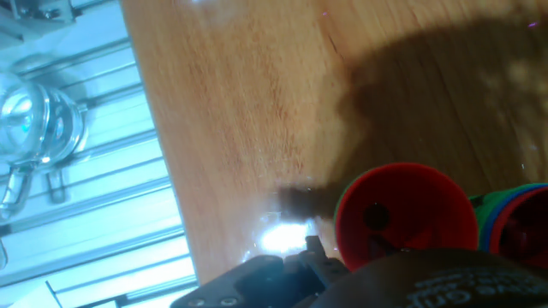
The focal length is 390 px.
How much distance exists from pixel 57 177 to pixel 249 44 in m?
0.214

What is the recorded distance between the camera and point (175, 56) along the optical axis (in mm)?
354

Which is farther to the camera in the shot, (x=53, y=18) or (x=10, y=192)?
(x=53, y=18)

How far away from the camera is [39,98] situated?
0.329m

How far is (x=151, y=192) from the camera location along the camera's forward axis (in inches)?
13.72

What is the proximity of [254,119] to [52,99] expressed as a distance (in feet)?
0.582

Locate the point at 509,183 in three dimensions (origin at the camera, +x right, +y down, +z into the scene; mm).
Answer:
(191, 23, 323)

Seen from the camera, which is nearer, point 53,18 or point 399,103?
point 399,103

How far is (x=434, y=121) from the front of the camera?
33.2 centimetres

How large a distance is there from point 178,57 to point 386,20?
0.189 metres

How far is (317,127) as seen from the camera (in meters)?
0.339

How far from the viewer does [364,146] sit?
13.18 inches

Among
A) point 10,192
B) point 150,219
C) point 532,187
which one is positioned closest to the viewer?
point 532,187

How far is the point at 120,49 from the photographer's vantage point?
1.181 feet

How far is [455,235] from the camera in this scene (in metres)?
0.237

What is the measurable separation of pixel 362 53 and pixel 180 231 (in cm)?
22.5

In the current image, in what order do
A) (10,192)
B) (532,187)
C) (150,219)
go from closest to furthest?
(532,187) → (10,192) → (150,219)

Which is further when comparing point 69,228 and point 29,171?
point 69,228

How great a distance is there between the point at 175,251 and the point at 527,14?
14.53 inches

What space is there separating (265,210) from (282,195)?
0.020m

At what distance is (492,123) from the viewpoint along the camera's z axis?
1.075ft

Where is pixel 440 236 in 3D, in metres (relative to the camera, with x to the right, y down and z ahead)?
(0.107, 0.054, 0.258)

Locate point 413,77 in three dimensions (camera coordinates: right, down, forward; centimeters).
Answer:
(11.6, -6.8, 33.6)
